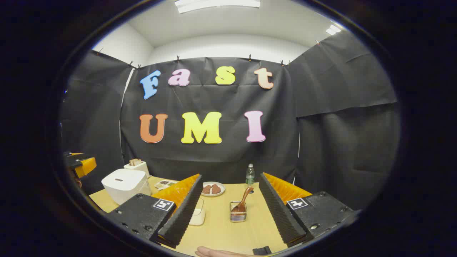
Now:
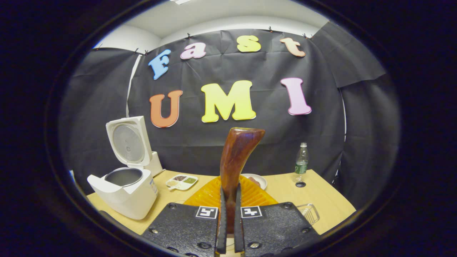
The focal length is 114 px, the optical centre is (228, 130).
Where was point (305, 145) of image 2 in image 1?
[251, 165]
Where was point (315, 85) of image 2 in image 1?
[274, 116]
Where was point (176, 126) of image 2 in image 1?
[161, 143]
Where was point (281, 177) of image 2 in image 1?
[238, 186]
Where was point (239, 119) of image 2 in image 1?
[208, 142]
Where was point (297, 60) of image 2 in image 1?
[264, 92]
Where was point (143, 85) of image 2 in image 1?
[134, 102]
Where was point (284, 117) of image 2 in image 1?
[243, 143]
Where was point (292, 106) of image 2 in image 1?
[250, 135]
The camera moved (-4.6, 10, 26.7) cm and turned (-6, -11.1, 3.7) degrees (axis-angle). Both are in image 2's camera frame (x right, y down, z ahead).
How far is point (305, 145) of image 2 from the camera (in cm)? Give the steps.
Match in image 1: (251, 165)
Lens distortion: too large to triangulate
Depth by eye ≈ 45.6 cm
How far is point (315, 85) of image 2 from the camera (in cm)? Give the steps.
Match in image 1: (274, 116)
Lens distortion: too large to triangulate
Depth by eye ≈ 59.8 cm
